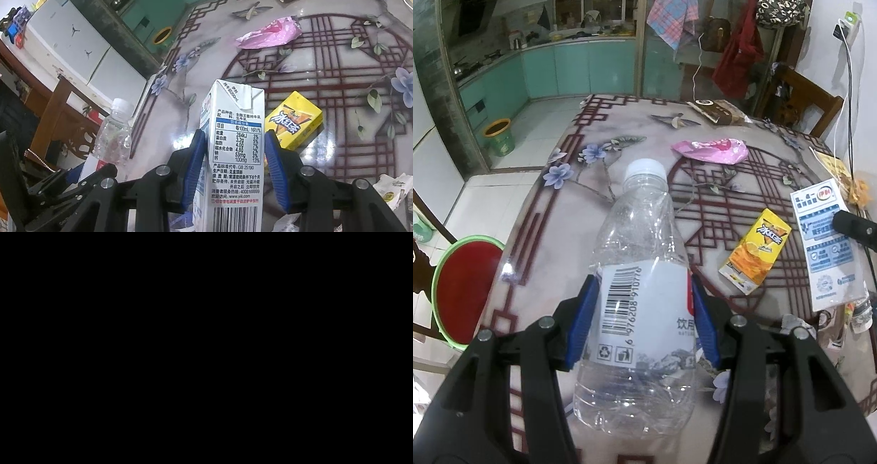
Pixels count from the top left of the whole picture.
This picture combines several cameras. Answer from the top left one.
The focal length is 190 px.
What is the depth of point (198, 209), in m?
0.104
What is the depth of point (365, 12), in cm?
34.7
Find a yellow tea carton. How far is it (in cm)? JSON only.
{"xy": [294, 118], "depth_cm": 24.8}
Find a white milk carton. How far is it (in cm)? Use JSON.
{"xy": [234, 158], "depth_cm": 10.9}
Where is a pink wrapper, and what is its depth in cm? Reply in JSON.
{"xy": [269, 32], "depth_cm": 38.9}
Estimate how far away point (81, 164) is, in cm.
17.3
